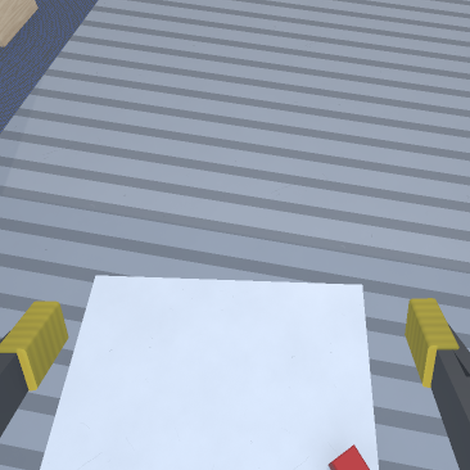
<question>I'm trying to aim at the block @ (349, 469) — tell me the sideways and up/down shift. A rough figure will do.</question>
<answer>7 cm right / 28 cm down</answer>
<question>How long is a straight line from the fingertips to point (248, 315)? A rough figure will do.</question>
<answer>roughly 36 cm</answer>
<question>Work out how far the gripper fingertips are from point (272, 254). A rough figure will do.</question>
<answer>roughly 40 cm</answer>
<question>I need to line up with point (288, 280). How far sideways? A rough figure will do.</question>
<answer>2 cm right</answer>
